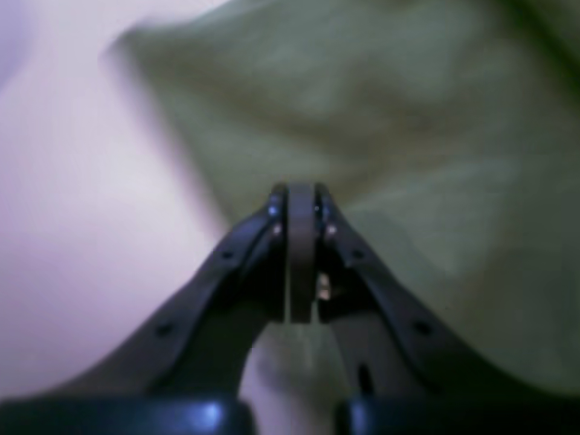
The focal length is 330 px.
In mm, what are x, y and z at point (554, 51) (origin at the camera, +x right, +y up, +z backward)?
(139, 87, -167)

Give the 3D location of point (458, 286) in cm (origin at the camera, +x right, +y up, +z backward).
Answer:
(7.9, -3.2, -15.2)

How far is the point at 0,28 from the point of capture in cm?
19.5

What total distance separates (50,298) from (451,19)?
0.877 ft

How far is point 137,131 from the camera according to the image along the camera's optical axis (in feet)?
0.589

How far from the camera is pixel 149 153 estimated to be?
17.8cm

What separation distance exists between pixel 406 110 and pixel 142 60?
144mm

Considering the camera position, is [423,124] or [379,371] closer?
[379,371]

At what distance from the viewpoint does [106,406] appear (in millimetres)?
40

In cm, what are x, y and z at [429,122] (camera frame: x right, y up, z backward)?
(7.2, 4.9, -16.9)

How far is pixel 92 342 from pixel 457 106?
0.233 metres

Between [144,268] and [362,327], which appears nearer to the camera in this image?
[362,327]

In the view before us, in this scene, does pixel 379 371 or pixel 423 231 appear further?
pixel 423 231

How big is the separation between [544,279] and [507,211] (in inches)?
1.39

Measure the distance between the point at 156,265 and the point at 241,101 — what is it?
0.321 feet

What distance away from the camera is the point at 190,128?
0.176m

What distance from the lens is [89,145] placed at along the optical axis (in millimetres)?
184

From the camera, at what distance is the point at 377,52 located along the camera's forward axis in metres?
0.170

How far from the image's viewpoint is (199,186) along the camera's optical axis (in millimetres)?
173

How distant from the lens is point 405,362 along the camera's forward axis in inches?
2.20

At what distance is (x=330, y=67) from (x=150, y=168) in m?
0.109
